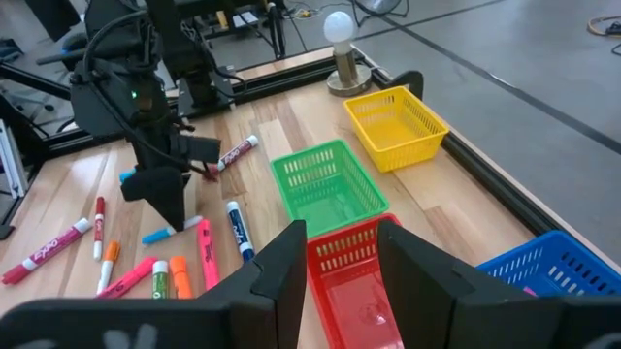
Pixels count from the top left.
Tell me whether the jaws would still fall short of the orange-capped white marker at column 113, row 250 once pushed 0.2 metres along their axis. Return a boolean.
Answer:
true
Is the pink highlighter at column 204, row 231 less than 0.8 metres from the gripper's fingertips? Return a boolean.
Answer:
true
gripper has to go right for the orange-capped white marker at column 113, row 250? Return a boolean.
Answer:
false
